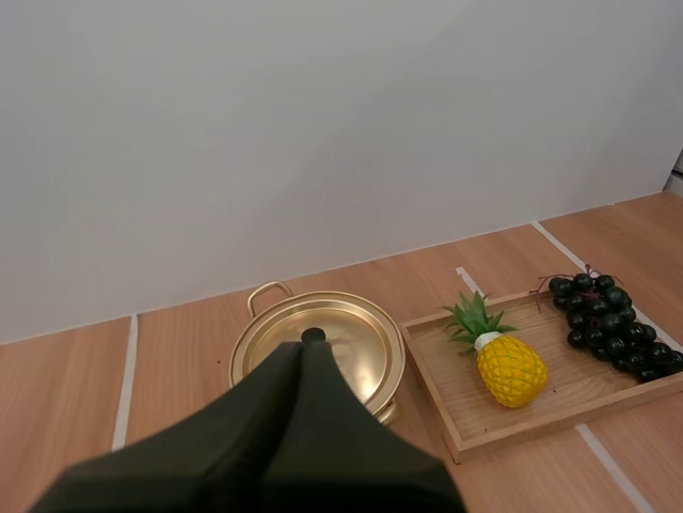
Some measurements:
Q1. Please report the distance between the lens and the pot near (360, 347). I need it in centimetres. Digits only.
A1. 40.9

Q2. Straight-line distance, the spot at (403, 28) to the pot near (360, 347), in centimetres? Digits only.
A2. 33.3

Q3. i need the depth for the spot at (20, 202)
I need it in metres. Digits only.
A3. 0.437

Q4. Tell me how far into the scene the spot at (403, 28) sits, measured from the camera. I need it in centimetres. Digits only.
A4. 43.5

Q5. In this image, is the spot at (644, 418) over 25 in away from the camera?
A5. No

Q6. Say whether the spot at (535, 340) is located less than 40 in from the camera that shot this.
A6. Yes

